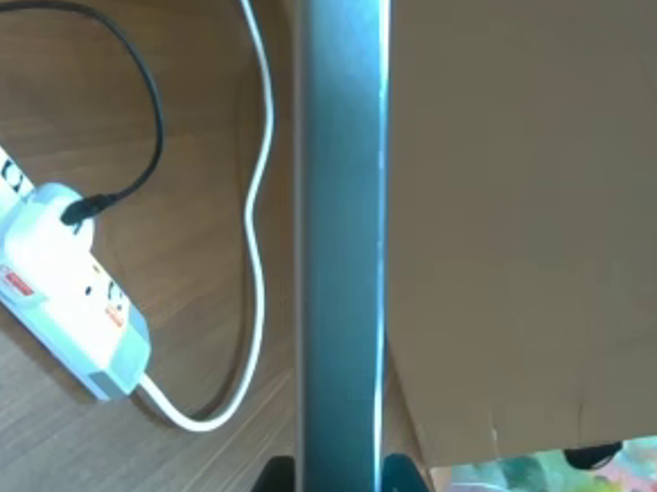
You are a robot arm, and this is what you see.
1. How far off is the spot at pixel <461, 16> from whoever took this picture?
85.1 centimetres
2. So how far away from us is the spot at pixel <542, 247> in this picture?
88.3 centimetres
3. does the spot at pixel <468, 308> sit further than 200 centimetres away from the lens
no
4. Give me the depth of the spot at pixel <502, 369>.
94.4 centimetres
